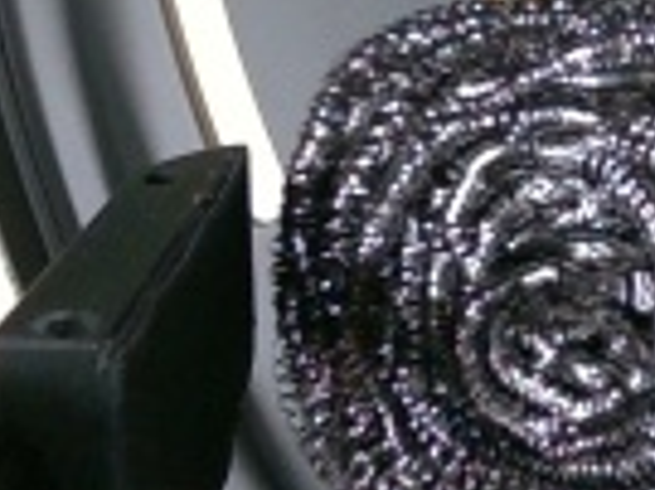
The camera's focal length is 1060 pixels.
The camera depth at the point at <274, 157> is 140 mm.
The distance from the camera to the point at <647, 162> is 80 mm.
The depth of the point at <167, 249> is 82 mm.
The vector from the point at <162, 419> to the point at <647, 162> has a length of 41 mm.
The picture puts the point at <642, 327> at a depth of 80 mm.
The point at <162, 419> sits 77 mm from the camera.
In this image, the depth of the point at <395, 104> is roughly 86 mm.
